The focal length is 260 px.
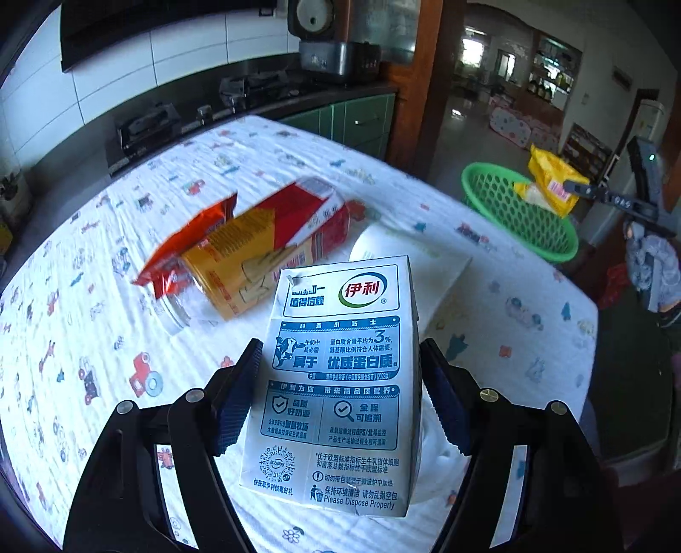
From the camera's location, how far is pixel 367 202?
31.3 centimetres

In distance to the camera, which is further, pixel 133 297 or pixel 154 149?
pixel 154 149

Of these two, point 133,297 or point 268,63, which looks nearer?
point 133,297

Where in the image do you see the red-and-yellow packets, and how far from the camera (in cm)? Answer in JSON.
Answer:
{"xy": [256, 247], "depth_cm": 17.8}

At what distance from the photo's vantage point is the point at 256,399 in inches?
3.68

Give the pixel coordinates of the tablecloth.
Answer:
[107, 298]

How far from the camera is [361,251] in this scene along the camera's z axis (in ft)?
0.665

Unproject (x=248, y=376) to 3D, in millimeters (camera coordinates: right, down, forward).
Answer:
(-37, 40, 93)

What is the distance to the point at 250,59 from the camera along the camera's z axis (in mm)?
820

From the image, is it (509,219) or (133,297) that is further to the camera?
(509,219)

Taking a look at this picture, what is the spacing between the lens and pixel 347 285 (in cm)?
12.2

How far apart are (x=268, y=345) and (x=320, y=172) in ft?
0.988

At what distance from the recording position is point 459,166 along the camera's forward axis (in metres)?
2.020

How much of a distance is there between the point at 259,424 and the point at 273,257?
4.85 inches

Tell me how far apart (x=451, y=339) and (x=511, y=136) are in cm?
393.6

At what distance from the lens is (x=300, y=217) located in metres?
0.196

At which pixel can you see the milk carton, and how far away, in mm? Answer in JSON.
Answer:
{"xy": [341, 383], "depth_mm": 91}

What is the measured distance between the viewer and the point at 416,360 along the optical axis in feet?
0.300

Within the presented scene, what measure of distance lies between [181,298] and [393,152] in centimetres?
122.2

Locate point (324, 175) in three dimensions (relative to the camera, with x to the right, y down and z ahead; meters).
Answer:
(-0.025, -0.138, 0.347)
